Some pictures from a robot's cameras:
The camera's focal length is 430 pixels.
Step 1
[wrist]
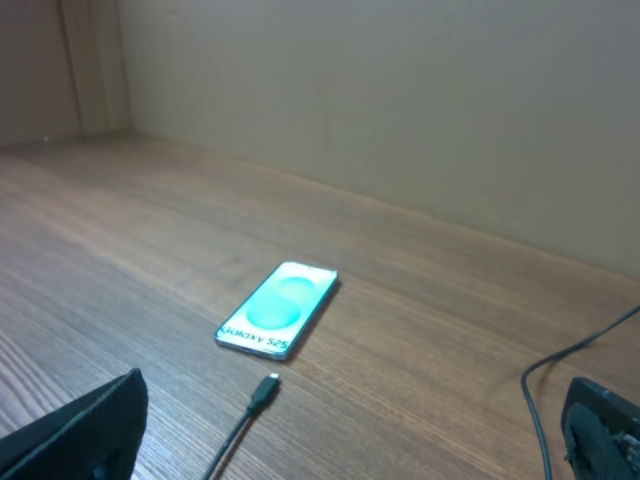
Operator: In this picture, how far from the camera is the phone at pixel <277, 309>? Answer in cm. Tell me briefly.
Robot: Roughly 41.1 cm.
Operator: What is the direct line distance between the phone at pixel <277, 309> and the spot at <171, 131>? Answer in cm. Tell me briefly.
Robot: Roughly 68.5 cm in a straight line.
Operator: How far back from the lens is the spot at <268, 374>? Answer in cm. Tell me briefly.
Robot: 34.7 cm, roughly.
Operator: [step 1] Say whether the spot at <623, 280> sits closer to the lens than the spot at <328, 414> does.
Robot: No
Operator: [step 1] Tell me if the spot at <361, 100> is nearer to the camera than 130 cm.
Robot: Yes
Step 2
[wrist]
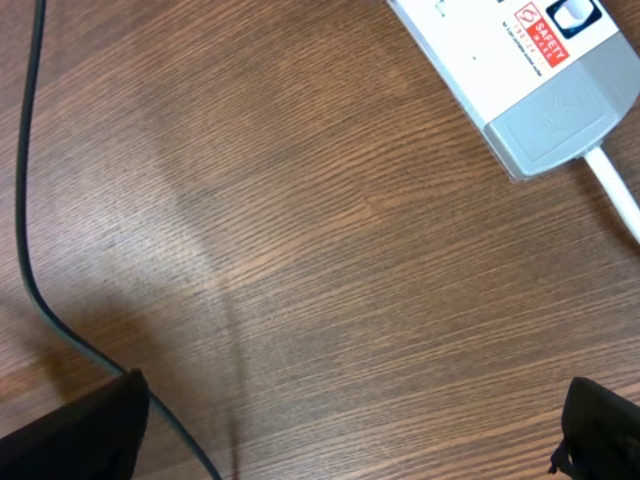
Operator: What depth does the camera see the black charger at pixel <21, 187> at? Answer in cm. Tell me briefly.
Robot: Roughly 27.1 cm.
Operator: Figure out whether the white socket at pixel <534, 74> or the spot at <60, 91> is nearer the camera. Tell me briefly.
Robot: The white socket at pixel <534, 74>, I think.
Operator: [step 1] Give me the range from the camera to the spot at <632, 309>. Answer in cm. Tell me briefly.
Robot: Roughly 44.6 cm.
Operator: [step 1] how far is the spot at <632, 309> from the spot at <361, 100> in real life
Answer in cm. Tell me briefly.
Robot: About 45.9 cm.
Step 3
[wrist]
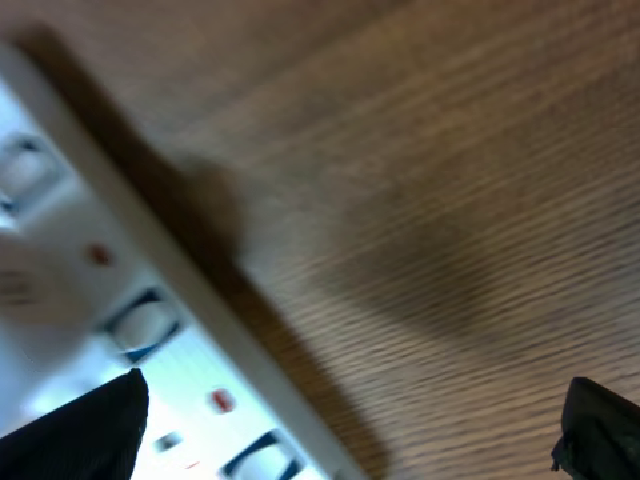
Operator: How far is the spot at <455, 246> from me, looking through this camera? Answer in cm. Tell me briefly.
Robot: 11.6 cm or so.
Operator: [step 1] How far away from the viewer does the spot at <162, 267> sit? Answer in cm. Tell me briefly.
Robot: Its depth is about 48.8 cm.
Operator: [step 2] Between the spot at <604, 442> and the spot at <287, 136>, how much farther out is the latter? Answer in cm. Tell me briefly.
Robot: 15.0 cm.
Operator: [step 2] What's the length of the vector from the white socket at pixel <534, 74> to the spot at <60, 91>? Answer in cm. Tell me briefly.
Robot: roughly 25.3 cm
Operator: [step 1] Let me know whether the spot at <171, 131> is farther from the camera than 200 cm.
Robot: No
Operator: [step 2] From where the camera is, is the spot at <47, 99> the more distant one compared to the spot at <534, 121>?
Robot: Yes
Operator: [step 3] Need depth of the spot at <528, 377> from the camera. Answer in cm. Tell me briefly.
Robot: It's 11.8 cm away.
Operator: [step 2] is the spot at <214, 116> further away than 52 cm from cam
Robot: No
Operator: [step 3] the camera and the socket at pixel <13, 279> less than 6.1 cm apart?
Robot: No
